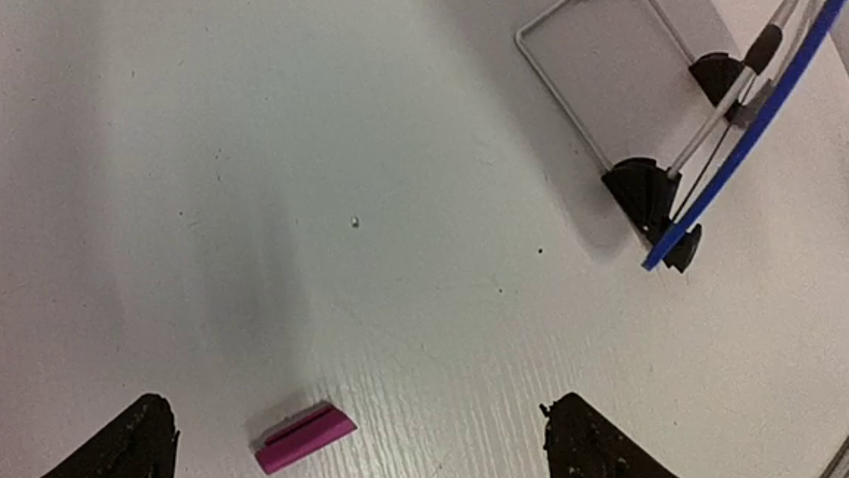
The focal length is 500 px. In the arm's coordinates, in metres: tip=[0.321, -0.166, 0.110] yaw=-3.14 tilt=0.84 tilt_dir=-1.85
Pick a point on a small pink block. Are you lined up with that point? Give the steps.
Small pink block: at (321, 427)
Going straight down, the gripper lands at: (288, 383)
Gap right in the image ≈ 0.013 m
Gap up in the image ≈ -0.018 m
Image right, in the arm's axes = (cos(yaw), sin(yaw)) = (cos(-3.14), sin(-3.14)) = (-1.000, -0.002)
Image up, in the arm's axes = (-sin(yaw), cos(yaw)) = (0.002, -1.000)
Move = gap right × image right + gap up × image up = 0.013 × (-1.000, -0.002) + (-0.018) × (0.002, -1.000) = (-0.013, 0.018) m
Target = tip + move = (0.321, -0.166) + (-0.013, 0.018) = (0.308, -0.148) m
Distance to move = √((-0.013)² + 0.018²) = 0.022 m
Lined up (within 0.02 m)? 0.022 ≥ 0.02, so no
